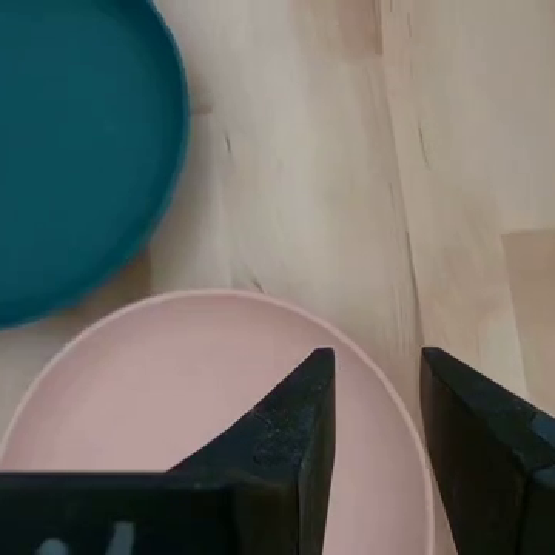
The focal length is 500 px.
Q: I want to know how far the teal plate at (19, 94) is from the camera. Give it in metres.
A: approximately 0.261 m
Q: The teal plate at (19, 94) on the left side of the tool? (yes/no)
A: yes
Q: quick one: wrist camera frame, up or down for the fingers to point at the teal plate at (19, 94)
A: up
